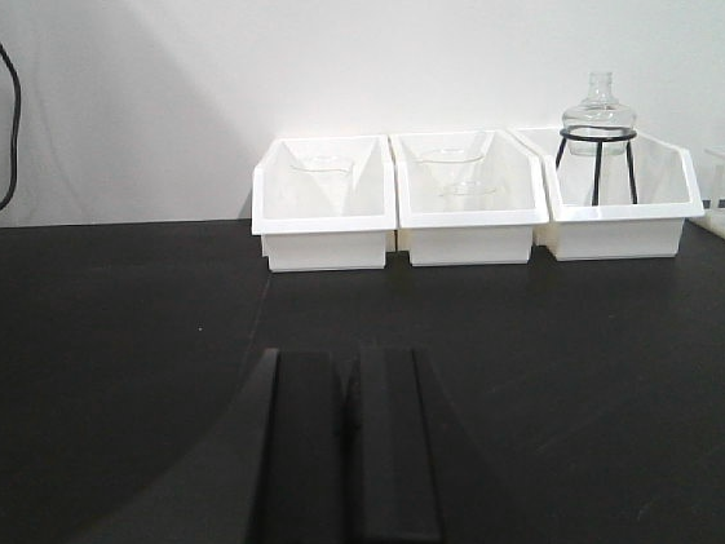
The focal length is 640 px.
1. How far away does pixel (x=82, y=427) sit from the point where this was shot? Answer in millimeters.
450 millimeters
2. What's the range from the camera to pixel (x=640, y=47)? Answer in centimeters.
81.4 centimeters
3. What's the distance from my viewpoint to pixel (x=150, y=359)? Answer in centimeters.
53.3 centimeters
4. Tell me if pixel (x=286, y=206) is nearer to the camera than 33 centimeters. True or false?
False
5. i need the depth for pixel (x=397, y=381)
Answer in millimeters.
104 millimeters
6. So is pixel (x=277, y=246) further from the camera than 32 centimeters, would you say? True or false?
True
